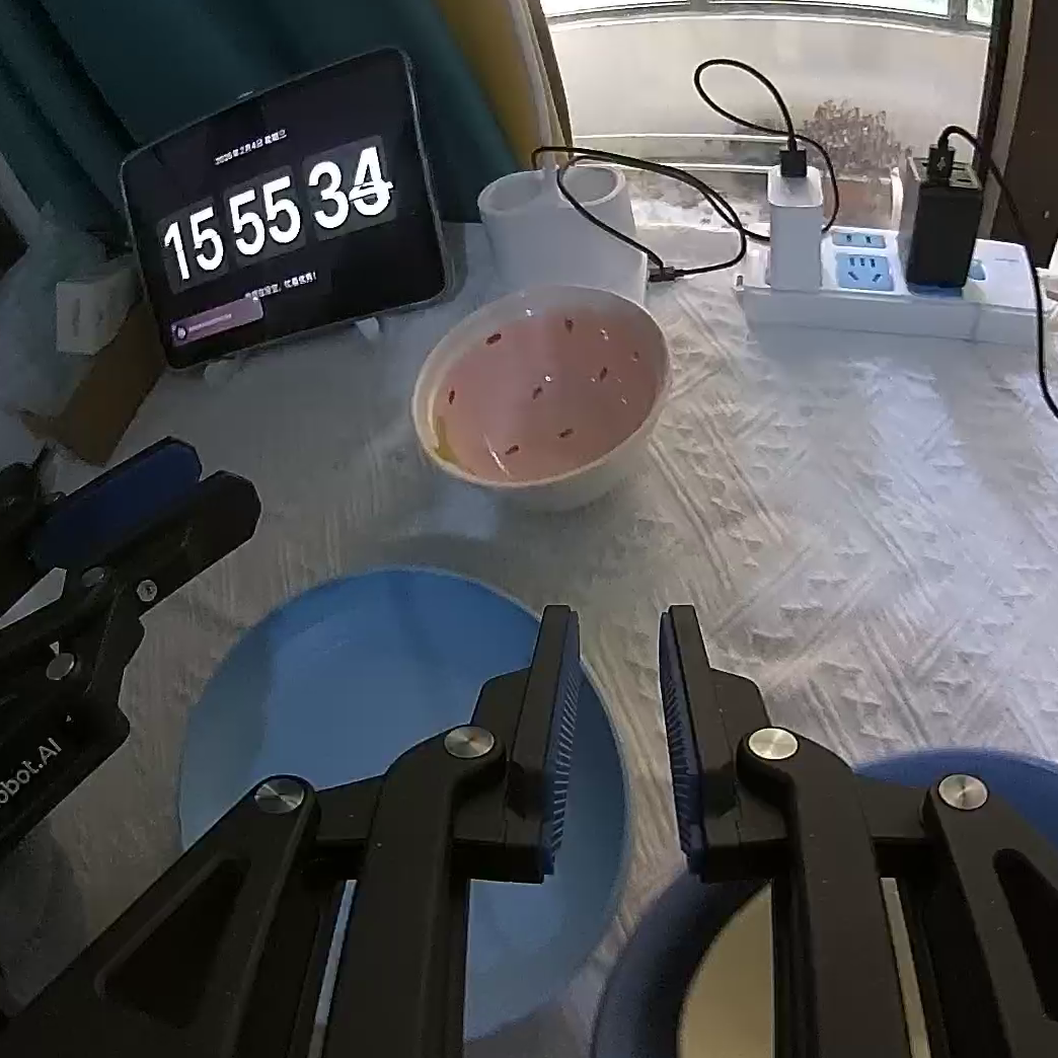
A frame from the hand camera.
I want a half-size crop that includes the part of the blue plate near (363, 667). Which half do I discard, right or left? Right.
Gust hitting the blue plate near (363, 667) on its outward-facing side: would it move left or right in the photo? Right.
